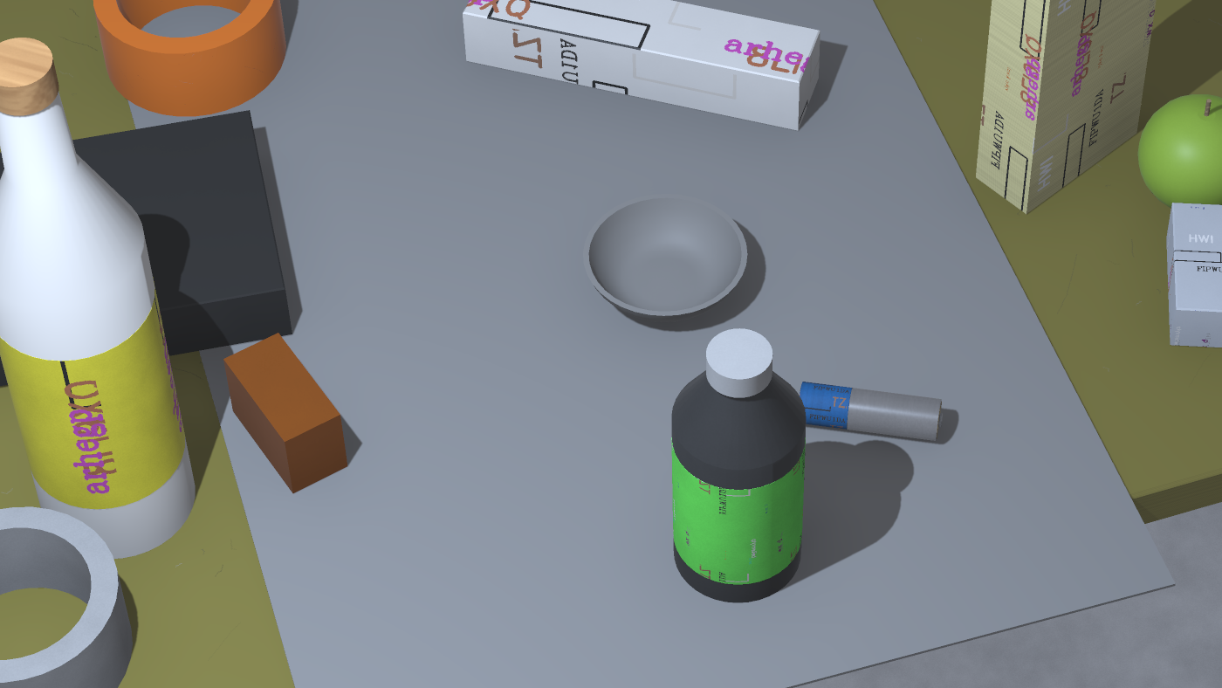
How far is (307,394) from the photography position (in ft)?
5.097

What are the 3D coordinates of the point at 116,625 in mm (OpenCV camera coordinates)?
(-230, 131, 1475)

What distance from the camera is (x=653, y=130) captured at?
1722 millimetres

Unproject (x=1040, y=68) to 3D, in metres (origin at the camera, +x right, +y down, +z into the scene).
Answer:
(0.216, -0.139, 1.596)

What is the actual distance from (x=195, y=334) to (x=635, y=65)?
0.288 meters

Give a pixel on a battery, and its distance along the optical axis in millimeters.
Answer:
(871, 410), 1567 millimeters

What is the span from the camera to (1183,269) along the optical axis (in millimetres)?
1611

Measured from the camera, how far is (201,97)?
68.00 inches

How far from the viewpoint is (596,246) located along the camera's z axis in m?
1.641

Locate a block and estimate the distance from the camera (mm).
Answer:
[285,412], 1546 mm

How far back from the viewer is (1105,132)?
5.531ft

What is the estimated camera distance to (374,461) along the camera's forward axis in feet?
5.176

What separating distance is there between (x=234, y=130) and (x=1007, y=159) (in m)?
0.409

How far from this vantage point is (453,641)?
150.5cm

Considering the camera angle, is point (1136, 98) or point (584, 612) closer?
point (584, 612)

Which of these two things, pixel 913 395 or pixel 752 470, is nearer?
pixel 752 470

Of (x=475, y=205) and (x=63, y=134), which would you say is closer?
(x=63, y=134)

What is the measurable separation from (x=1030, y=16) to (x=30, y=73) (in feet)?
1.697

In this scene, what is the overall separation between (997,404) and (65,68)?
1.836 feet
